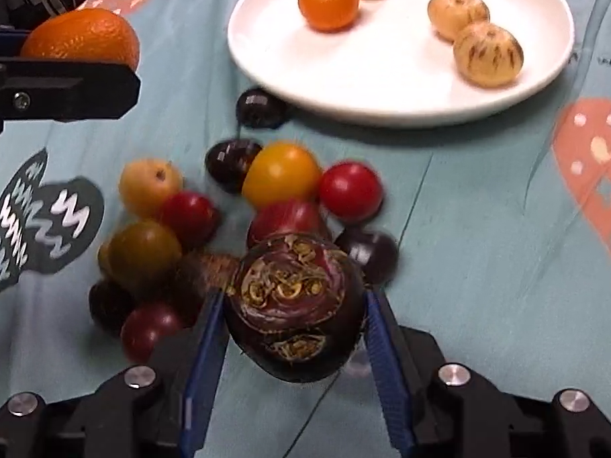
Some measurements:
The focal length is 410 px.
For the dark passion fruit at (295,295), the width is 1.5 inches.
